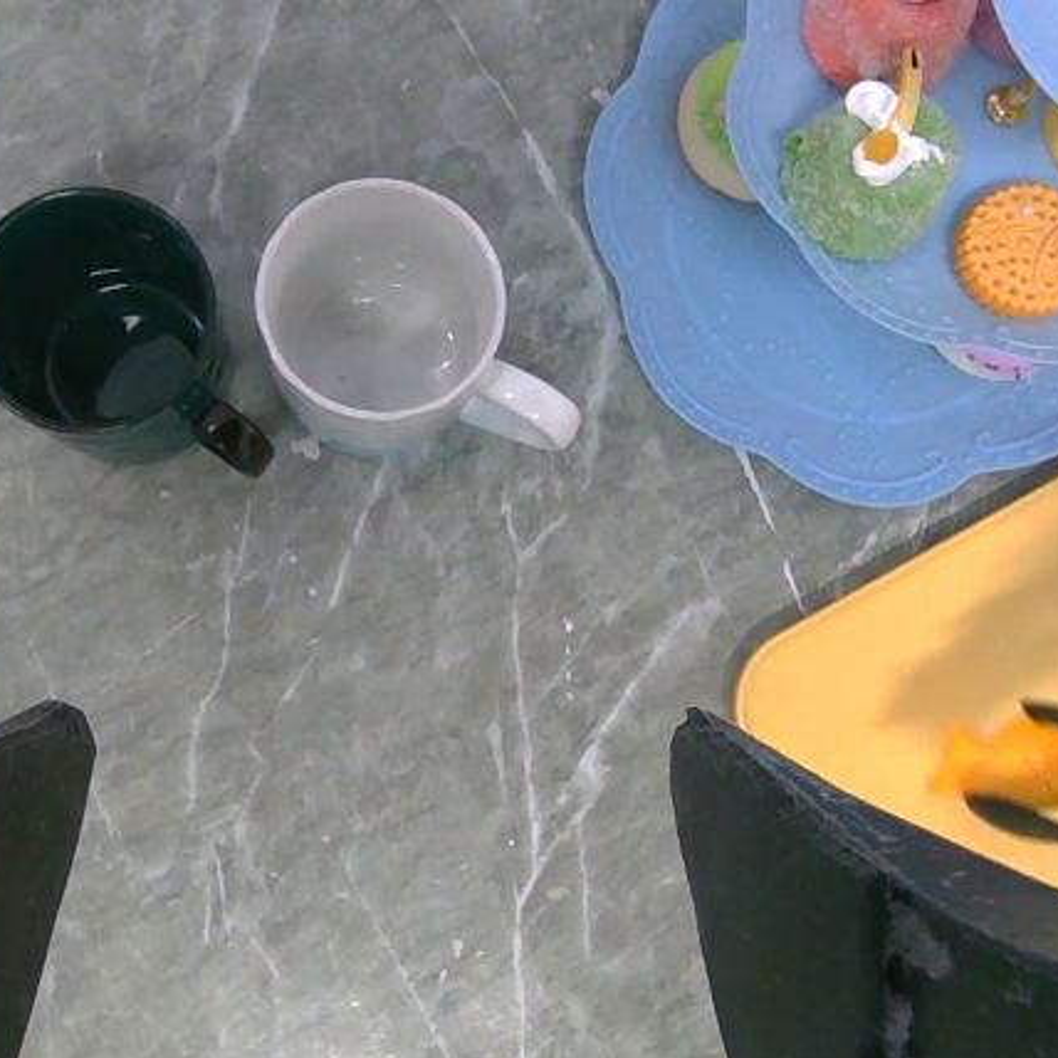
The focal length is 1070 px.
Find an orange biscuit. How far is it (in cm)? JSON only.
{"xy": [1027, 228], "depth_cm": 36.3}
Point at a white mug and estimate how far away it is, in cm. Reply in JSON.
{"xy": [379, 295], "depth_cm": 44.2}
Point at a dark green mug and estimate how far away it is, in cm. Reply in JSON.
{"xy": [90, 290], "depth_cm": 42.7}
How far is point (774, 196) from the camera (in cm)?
36.6
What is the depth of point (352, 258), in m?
0.412
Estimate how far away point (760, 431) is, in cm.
46.5
